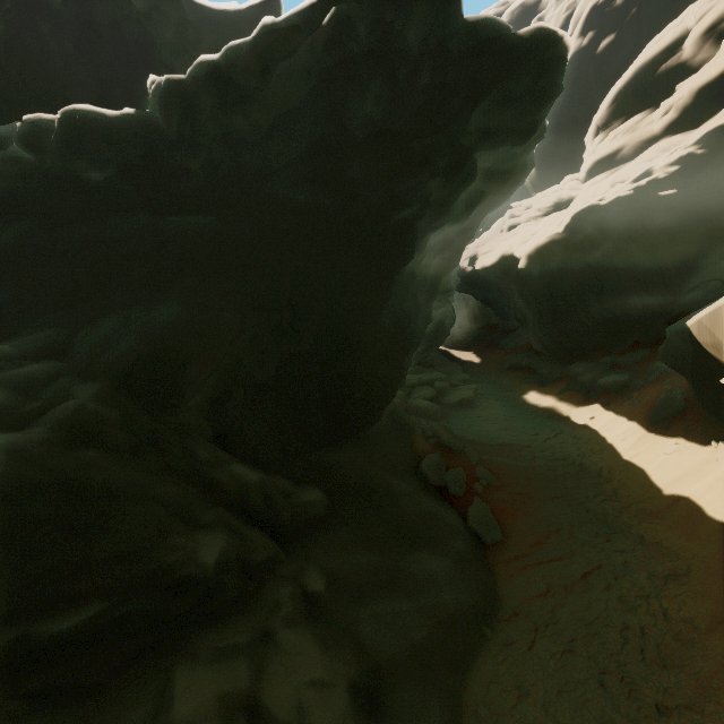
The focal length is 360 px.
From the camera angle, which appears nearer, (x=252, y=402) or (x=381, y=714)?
(x=381, y=714)

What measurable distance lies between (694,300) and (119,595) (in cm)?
2878

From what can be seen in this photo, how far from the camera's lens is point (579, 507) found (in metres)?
12.8

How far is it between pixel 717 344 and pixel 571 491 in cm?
696

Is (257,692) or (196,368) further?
(196,368)

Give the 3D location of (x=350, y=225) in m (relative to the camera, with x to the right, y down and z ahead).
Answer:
(-0.40, -4.64, 12.33)

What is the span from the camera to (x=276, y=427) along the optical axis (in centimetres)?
1141

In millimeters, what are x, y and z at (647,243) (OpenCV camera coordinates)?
(14647, -6062, 18562)

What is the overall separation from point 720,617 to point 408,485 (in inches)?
303

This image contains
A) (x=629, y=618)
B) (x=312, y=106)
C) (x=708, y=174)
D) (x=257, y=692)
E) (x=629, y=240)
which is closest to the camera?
(x=257, y=692)

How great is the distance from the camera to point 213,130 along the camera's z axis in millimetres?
13625

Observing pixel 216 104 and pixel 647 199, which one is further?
pixel 647 199

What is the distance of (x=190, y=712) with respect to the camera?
20.4ft

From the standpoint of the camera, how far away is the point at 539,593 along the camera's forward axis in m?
9.59

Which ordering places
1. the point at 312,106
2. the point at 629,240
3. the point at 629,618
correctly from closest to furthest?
the point at 629,618 < the point at 312,106 < the point at 629,240

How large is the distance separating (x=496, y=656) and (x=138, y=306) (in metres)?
13.0

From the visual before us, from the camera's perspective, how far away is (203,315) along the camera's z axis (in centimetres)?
1059

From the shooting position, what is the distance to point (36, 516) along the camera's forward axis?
20.0 ft

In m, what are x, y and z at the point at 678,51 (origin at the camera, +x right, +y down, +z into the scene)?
(22.35, -21.95, 25.59)

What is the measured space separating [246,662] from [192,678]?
0.94 m

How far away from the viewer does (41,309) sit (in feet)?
36.0

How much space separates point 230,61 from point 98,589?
1581 cm

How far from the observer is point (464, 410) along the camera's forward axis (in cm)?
2088
